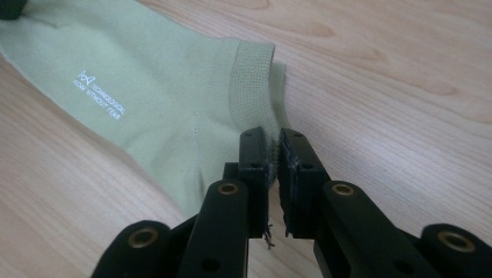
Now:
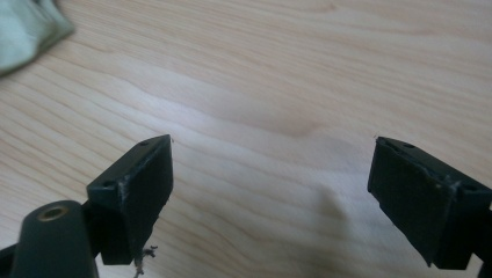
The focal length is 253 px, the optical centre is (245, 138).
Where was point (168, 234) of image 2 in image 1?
out of view
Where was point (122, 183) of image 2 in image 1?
on the gripper
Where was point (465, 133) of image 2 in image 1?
out of view
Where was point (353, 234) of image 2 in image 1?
out of view
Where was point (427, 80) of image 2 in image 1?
out of view
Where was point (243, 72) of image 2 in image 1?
[390, 196]
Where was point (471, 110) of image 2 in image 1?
out of view
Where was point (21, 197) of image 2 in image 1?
out of view
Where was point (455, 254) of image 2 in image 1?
on the gripper
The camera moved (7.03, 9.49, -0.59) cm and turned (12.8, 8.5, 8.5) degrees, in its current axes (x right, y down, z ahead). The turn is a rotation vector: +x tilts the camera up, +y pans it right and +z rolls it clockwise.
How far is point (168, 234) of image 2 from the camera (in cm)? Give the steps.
In image 1: out of view, so can't triangulate
Estimated depth ≈ 11.1 cm
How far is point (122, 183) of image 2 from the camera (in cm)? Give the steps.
In image 1: it moves with the camera, so can't triangulate
Estimated depth ≈ 6.2 cm
